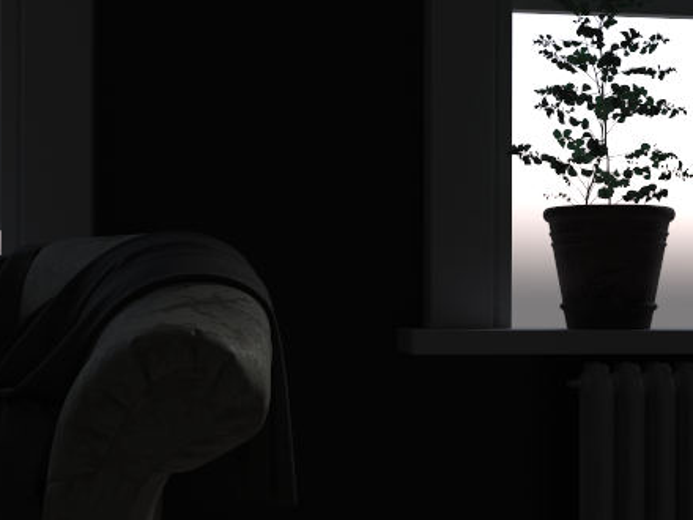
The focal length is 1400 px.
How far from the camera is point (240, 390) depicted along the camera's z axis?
231cm

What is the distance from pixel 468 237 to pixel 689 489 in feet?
3.04

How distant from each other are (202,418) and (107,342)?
9.5 inches

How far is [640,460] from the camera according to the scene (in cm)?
371

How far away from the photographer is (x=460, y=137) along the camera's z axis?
3945 millimetres

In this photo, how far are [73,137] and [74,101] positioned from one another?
0.32 ft

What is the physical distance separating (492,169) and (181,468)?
6.11 ft

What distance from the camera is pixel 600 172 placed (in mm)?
4050

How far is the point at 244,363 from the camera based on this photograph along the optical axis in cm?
233

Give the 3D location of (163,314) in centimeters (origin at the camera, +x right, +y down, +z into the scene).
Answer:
(-32, 10, 248)

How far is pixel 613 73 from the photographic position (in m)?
3.82

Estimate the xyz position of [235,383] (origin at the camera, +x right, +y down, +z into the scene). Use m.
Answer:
(-0.18, 0.20, 2.31)

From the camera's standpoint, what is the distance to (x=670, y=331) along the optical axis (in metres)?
3.82

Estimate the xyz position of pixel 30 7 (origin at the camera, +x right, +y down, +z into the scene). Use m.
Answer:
(-0.84, -0.68, 3.84)

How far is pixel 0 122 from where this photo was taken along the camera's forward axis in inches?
154

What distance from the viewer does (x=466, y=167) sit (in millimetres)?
3944
